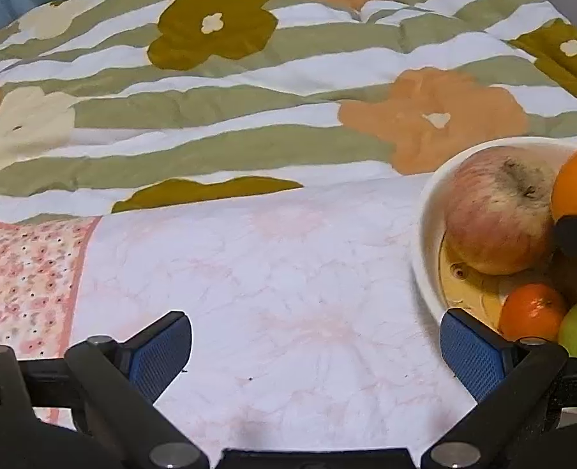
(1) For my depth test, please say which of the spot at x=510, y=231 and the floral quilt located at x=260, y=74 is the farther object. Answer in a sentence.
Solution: Comparing how far the spot at x=510, y=231 and the floral quilt located at x=260, y=74 are from the camera, the farther is the floral quilt located at x=260, y=74.
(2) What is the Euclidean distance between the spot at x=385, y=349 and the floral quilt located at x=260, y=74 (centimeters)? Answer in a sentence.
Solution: The actual distance between the spot at x=385, y=349 and the floral quilt located at x=260, y=74 is close to 61cm.
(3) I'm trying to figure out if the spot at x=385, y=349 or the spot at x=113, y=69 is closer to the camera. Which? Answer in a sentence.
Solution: Looking at the spot at x=385, y=349 and the spot at x=113, y=69, the camera sits closer to the spot at x=385, y=349.
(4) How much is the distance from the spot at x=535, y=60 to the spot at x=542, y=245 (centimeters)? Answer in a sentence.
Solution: The distance from the spot at x=535, y=60 to the spot at x=542, y=245 is 69cm.
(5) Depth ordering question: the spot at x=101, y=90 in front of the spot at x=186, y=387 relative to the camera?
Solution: nope
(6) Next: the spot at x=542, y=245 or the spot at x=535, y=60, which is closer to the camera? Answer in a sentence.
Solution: Of the spot at x=542, y=245 and the spot at x=535, y=60, the shallower in depth is the spot at x=542, y=245.
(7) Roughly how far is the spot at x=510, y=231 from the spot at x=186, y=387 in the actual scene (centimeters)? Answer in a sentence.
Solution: The estimated distance from the spot at x=186, y=387 to the spot at x=510, y=231 is 19cm.
